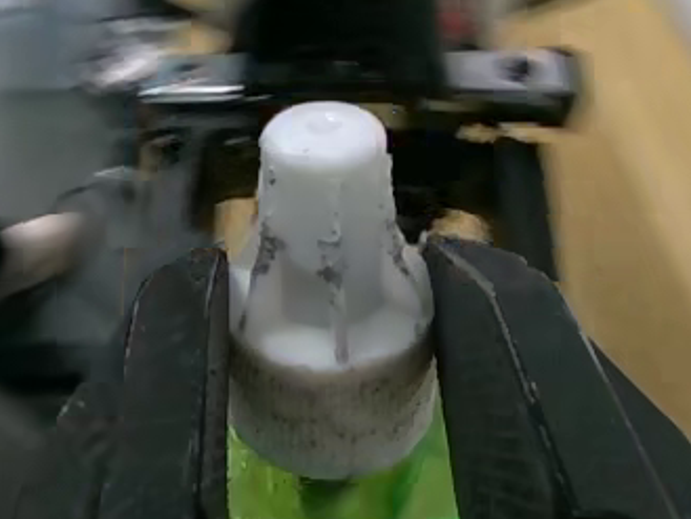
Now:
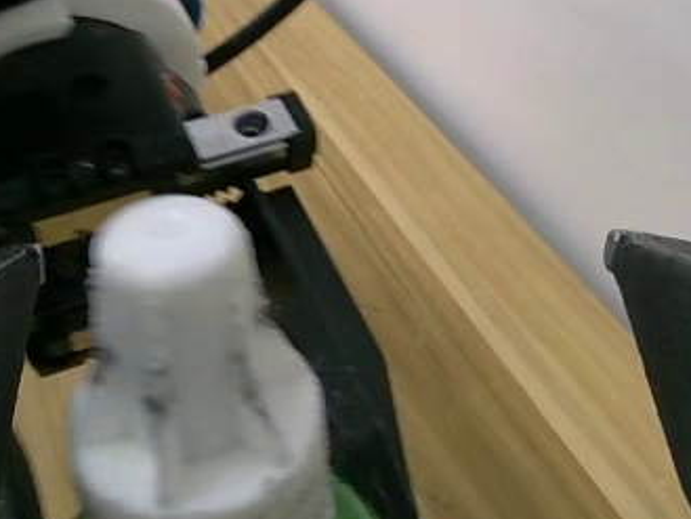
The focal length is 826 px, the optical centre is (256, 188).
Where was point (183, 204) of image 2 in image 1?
moved
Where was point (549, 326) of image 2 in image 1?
out of view
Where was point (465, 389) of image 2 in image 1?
[676, 374]
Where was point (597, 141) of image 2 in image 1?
out of view
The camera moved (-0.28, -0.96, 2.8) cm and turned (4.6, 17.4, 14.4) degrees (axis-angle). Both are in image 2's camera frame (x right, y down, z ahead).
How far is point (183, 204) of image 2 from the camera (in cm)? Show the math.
Same point in image 1: it moved, so can't triangulate
Estimated depth ≈ 8.1 cm
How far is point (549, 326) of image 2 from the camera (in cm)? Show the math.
Same point in image 1: out of view, so can't triangulate
Estimated depth ≈ 33.5 cm
